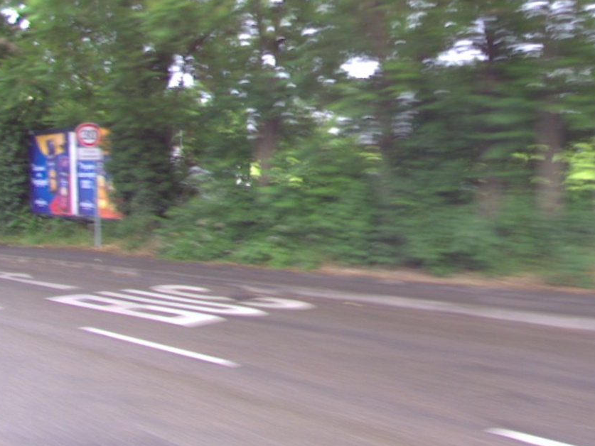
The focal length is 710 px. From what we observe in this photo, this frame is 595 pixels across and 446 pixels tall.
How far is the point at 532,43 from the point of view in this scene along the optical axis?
11.1 meters

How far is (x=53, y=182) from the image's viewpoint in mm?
24185

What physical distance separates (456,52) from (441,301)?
153 inches

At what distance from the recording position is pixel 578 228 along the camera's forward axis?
9.24 m

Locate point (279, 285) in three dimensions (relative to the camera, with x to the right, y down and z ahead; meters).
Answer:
(-0.25, 0.97, 11.42)

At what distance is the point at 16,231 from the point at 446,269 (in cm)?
1932

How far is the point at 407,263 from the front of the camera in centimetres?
1140

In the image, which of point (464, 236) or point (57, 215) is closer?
point (464, 236)

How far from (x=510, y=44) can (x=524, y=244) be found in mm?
3003

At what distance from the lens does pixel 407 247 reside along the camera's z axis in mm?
11414

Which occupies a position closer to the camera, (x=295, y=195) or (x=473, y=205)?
(x=473, y=205)

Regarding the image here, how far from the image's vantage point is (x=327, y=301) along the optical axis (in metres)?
10.4

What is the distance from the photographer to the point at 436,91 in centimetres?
1081

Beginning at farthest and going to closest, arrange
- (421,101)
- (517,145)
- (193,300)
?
(193,300)
(421,101)
(517,145)

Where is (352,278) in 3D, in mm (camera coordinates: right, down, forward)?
(888, 859, 11284)

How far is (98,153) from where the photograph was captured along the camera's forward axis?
19050 mm

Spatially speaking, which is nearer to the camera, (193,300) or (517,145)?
(517,145)

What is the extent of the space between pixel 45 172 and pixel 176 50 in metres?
11.0

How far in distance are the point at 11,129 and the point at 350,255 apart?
17.4 meters

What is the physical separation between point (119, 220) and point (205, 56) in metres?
4.70

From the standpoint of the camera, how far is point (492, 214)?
34.1ft

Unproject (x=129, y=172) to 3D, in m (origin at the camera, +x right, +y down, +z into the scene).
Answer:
(-4.09, -1.22, 18.18)

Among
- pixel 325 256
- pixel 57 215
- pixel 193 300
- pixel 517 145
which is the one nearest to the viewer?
pixel 517 145
